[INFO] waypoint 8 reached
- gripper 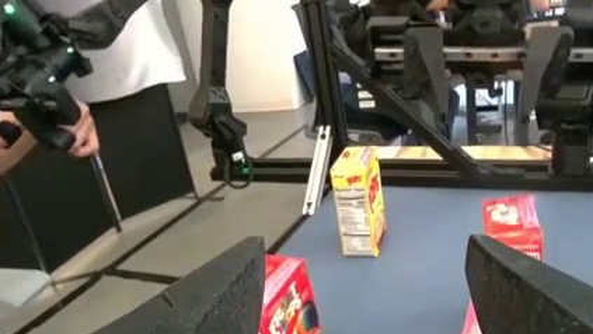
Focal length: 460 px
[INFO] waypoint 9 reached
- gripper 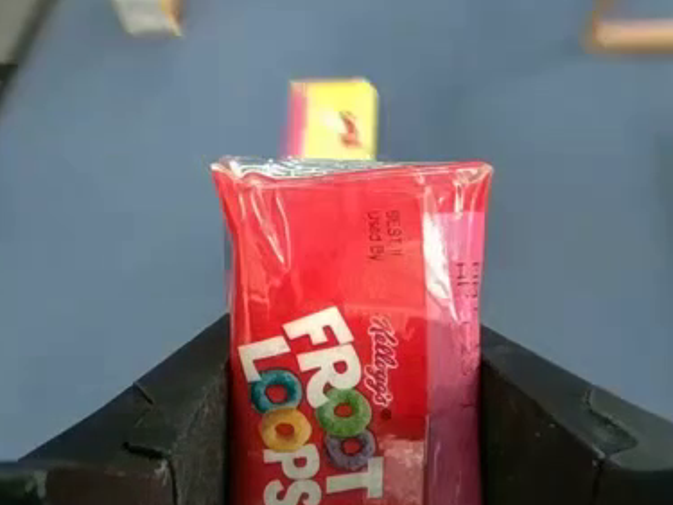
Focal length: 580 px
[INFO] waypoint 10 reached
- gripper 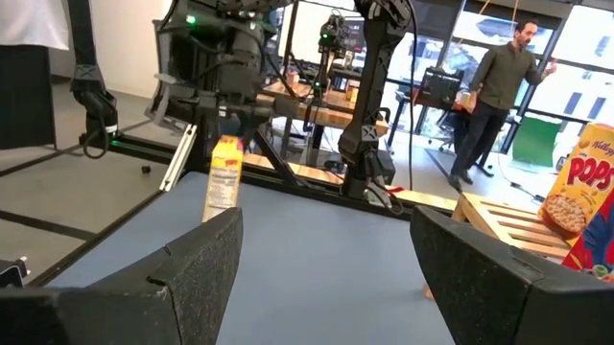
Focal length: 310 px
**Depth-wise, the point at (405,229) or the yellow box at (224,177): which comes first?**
yellow box at (224,177)

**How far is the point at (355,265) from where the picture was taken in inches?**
19.8

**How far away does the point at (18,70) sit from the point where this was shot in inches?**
87.0

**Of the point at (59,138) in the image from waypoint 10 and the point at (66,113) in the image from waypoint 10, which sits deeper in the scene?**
point at (66,113) in the image from waypoint 10

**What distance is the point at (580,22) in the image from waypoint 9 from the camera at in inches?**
19.0

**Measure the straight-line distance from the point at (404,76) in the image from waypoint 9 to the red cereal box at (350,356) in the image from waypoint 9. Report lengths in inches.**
16.5

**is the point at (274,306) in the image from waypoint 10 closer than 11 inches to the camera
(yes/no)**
No.

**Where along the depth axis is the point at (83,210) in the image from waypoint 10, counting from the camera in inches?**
73.0

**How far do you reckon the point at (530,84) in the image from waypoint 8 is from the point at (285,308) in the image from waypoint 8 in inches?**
9.3

